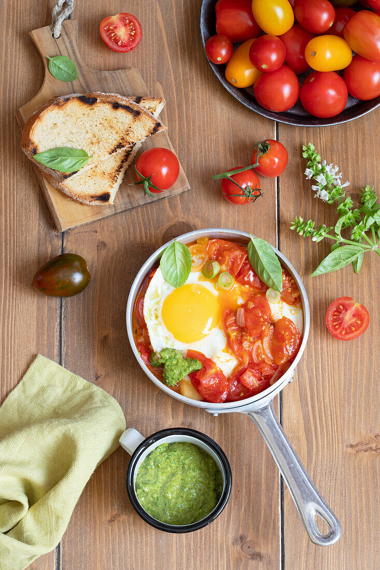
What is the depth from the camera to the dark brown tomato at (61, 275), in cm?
84.6
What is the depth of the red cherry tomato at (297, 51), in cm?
85.0
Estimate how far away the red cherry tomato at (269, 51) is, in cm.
83.3
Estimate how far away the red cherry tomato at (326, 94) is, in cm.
84.6
